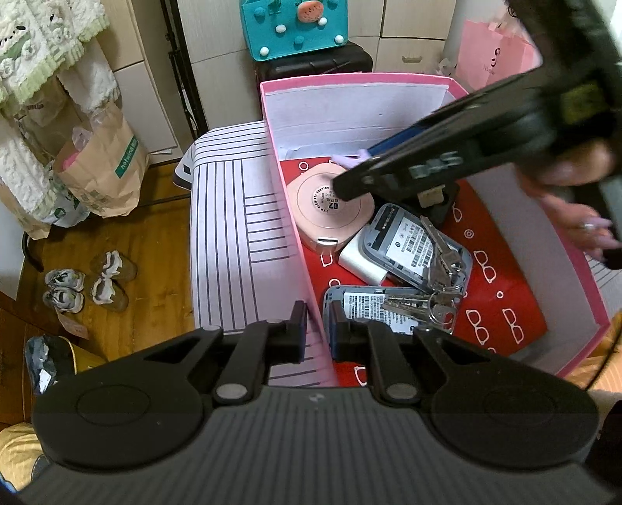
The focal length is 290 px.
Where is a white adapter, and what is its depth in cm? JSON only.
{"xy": [362, 264], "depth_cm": 23.3}
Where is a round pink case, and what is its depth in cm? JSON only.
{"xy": [331, 210], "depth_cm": 24.9}
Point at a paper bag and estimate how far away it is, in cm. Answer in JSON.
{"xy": [101, 167], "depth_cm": 73.0}
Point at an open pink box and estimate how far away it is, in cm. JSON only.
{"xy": [389, 80], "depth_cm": 25.2}
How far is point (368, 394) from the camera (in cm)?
6.0
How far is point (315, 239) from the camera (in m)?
0.241
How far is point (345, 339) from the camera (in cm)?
9.4
